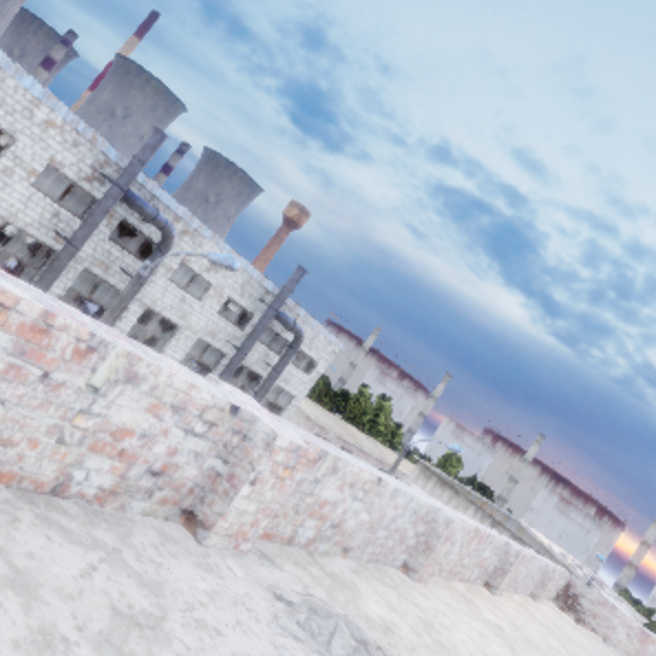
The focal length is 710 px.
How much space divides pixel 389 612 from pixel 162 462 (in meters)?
3.13

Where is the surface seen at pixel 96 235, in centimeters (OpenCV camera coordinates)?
(-936, -380, 2746)

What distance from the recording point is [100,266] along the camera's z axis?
2851 cm

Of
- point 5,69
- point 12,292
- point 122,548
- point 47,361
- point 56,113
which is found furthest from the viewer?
point 56,113

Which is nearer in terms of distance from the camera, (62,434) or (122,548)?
(62,434)

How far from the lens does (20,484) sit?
11.0ft

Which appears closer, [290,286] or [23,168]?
[23,168]

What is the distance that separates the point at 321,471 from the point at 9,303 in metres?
3.44

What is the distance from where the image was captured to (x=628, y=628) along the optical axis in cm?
1968

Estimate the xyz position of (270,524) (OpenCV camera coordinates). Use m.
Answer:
(-0.46, 1.39, 5.57)

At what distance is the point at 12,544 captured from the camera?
2.92 metres

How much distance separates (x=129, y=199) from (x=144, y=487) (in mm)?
24526

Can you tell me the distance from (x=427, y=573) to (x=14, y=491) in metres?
6.26

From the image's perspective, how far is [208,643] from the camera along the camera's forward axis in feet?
11.4

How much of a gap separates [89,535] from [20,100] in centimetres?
2235

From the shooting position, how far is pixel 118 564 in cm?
348

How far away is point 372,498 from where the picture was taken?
22.6 ft

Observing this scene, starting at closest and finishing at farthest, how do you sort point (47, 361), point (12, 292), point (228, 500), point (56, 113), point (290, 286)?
1. point (12, 292)
2. point (47, 361)
3. point (228, 500)
4. point (56, 113)
5. point (290, 286)

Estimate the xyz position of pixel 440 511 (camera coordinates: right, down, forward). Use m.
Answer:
(1.21, 1.94, 8.57)

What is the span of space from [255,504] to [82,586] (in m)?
1.79

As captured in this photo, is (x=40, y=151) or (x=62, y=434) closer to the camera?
(x=62, y=434)

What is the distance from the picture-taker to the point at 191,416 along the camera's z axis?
162 inches

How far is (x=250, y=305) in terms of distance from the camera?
1486 inches
